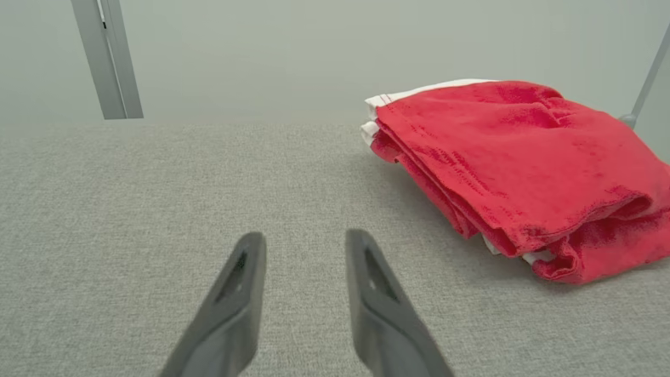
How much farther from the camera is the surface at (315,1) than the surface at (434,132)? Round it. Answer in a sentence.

The surface at (315,1) is more remote from the camera than the surface at (434,132) by 42 centimeters.

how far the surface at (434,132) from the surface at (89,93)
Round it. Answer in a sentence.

The real-world distance between the surface at (434,132) and the surface at (89,93) is approximately 68 centimeters.

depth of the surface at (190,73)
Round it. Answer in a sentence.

Looking through the camera, the surface at (190,73) is about 74 centimeters away.

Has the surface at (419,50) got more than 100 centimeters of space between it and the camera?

nope

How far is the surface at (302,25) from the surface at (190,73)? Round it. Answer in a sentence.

The straight-line distance between the surface at (302,25) and the surface at (190,73) is 21 centimeters.

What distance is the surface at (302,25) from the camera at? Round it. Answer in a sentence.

Seen from the camera, the surface at (302,25) lies at a depth of 72 centimeters.

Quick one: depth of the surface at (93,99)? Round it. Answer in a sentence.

In camera coordinates, the surface at (93,99) has a depth of 73 centimeters.

